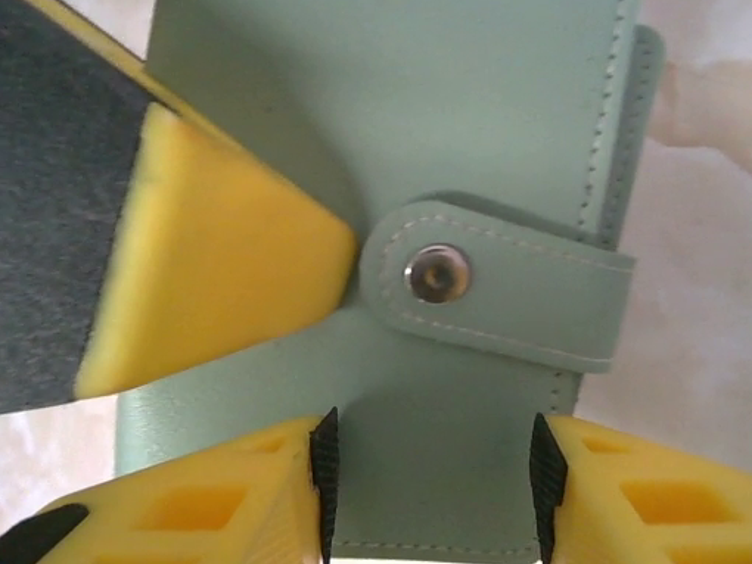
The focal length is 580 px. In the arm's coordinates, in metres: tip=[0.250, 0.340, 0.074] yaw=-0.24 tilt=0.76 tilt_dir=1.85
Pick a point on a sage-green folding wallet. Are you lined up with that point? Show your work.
Sage-green folding wallet: pixel (446, 78)
Where the gripper would land if it went straight down: (440, 442)
Offset right in the picture ≈ 0.009 m
Offset up in the picture ≈ 0.056 m
Picture right, in the arm's axes = (cos(yaw), sin(yaw)) = (cos(-0.24), sin(-0.24)) = (0.971, -0.238)
Picture up, in the arm's axes = (-sin(yaw), cos(yaw)) = (0.238, 0.971)
Move = offset right × picture right + offset up × picture up = 0.009 × (0.971, -0.238) + 0.056 × (0.238, 0.971) = (0.022, 0.052) m
Goal = tip + move = (0.250, 0.340) + (0.022, 0.052) = (0.272, 0.392) m
Length of the move = √(0.022² + 0.052²) = 0.056 m
Lined up (within 0.02 m)? 0.056 ≥ 0.02, so no
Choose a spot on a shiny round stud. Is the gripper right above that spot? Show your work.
Shiny round stud: pixel (438, 270)
Where the gripper would land if it went straight down: (440, 442)
Offset right in the picture ≈ 0.005 m
Offset up in the picture ≈ 0.028 m
Picture right, in the arm's axes = (cos(yaw), sin(yaw)) = (cos(-0.24), sin(-0.24)) = (0.971, -0.238)
Picture up, in the arm's axes = (-sin(yaw), cos(yaw)) = (0.238, 0.971)
Move = offset right × picture right + offset up × picture up = 0.005 × (0.971, -0.238) + 0.028 × (0.238, 0.971) = (0.012, 0.026) m
Goal = tip + move = (0.250, 0.340) + (0.012, 0.026) = (0.262, 0.366) m
Length of the move = √(0.012² + 0.026²) = 0.029 m
Lined up (within 0.02 m)? 0.029 ≥ 0.02, so no
